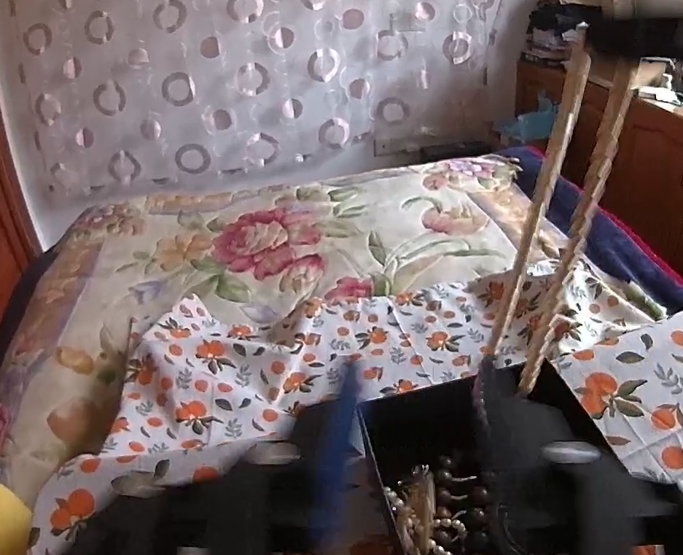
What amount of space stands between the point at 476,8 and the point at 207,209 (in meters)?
1.504

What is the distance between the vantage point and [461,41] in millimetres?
1805

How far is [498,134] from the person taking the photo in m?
1.848

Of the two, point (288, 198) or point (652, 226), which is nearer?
point (288, 198)

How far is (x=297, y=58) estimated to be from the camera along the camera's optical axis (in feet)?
5.787

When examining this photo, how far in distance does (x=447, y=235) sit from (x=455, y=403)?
78.9 centimetres

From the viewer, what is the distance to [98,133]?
1733mm

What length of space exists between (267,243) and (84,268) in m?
0.466

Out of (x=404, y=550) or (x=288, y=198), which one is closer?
(x=404, y=550)

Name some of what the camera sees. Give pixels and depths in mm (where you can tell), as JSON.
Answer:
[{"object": "necklace", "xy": [557, 206]}, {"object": "black jewelry box", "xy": [393, 432], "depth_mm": 265}, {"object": "floral quilt", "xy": [277, 242], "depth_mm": 1061}]

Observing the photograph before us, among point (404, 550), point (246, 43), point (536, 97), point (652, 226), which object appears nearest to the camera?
point (404, 550)

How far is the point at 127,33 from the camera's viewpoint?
1.534m

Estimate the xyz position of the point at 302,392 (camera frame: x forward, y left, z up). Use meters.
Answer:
(0.679, 0.063, -0.176)

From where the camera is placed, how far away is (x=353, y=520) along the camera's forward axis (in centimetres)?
25.0

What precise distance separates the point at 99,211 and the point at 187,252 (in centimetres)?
40.9

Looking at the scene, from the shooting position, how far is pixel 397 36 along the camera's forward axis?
1773 millimetres

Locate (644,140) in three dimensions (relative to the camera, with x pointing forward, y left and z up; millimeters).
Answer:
(1284, -1067, 493)

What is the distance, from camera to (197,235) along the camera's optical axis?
1120 mm
